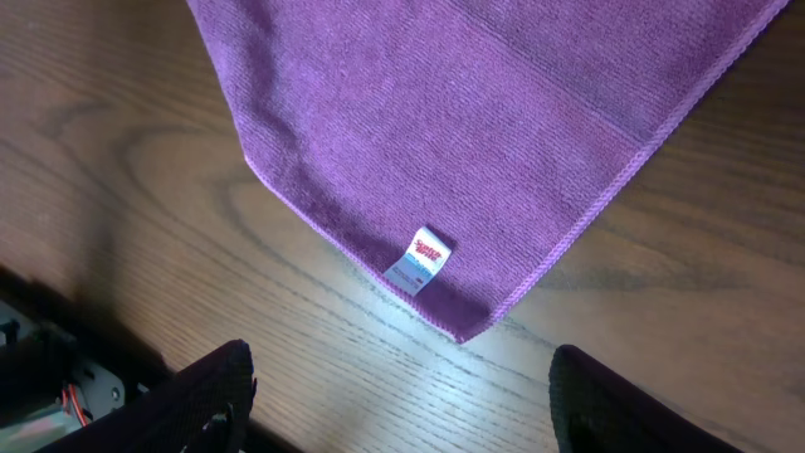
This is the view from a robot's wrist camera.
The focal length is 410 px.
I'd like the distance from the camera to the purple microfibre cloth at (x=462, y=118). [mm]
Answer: 204 millimeters.
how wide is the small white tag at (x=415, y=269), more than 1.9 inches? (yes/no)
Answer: No.
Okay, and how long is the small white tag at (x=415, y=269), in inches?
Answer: 1.3 inches.
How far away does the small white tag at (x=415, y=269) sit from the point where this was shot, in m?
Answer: 0.222 meters.
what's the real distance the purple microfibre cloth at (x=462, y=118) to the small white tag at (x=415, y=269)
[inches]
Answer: 3.2 inches.
